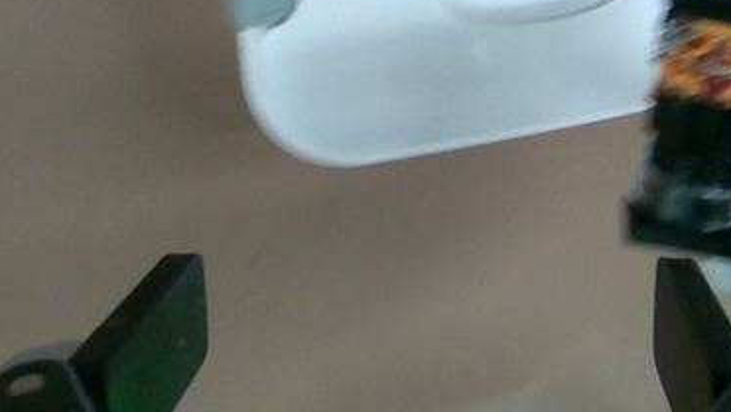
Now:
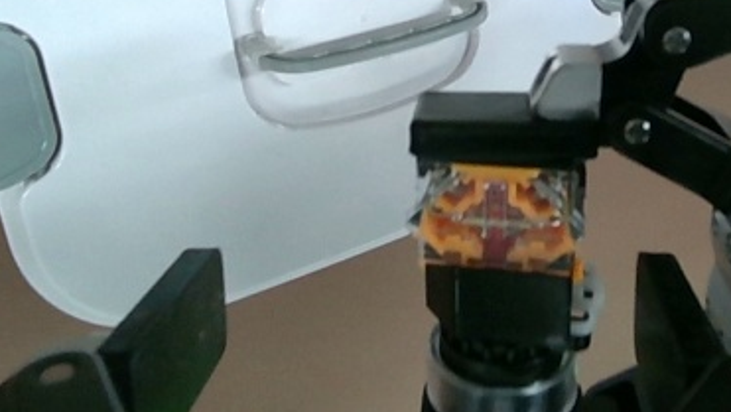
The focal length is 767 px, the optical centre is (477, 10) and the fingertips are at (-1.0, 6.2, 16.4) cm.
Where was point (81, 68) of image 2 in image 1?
out of view
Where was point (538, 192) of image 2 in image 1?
out of view
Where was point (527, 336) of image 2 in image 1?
[718, 157]
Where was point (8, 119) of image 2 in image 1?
out of view
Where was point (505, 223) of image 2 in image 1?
[722, 71]
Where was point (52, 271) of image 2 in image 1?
[276, 101]
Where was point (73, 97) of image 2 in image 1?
out of view
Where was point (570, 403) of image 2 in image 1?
out of view
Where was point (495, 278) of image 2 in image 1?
[703, 111]
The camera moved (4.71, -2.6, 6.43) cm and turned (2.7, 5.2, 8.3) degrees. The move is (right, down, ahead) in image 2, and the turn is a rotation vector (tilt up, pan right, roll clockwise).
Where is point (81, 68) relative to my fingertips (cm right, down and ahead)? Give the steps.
Same point in image 1: out of view, so can't triangulate
Depth ≈ 30.6 cm
Right of the camera = (x − centre x) × depth / focal length = (81 − 477) × 30.6 / 767 = -15.8 cm
Down from the camera = (y − centre y) × depth / focal length = (68 − 10) × 30.6 / 767 = 2.3 cm
From the fingertips = (right, down, depth) − fingertips = (-15.8, 2.3, 30.6) − (-1.0, 6.2, 16.4) = (-14.8, -3.9, 14.2) cm
If I closed now, would that point be between the fingertips? no
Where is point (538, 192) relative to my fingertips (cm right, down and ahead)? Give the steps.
Same point in image 1: out of view, so can't triangulate
Depth ≈ 15.8 cm
Right of the camera = (x − centre x) × depth / focal length = (538 − 477) × 15.8 / 767 = 1.3 cm
Down from the camera = (y − centre y) × depth / focal length = (192 − 10) × 15.8 / 767 = 3.7 cm
From the fingertips = (right, down, depth) − fingertips = (1.3, 3.7, 15.8) − (-1.0, 6.2, 16.4) = (2.3, -2.5, -0.6) cm
If I closed now, would that point be between the fingertips? no
